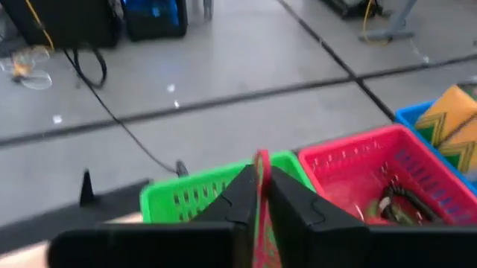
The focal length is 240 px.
**Question:** Which side of the fingers is the green basket @ (194, 195) on, and how far over?
**Answer:** 4.4 cm left

**Question:** Find the distance between the green basket @ (194, 195) and the camera.
**Answer:** about 17.8 cm

**Question:** In the gripper's camera frame: up or down to point at the green basket @ (194, 195)?
**Answer:** down

